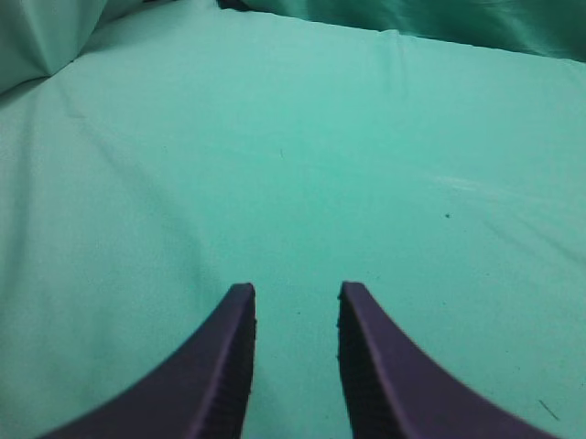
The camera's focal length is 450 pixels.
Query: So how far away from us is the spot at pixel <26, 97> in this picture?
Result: 0.424 meters
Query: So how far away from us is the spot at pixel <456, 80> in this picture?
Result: 0.526 meters
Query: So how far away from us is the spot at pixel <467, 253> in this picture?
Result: 0.319 meters
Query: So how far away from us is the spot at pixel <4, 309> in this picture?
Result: 0.261 meters
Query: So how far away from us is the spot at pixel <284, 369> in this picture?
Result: 0.243 meters
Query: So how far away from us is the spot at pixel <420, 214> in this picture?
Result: 0.346 meters
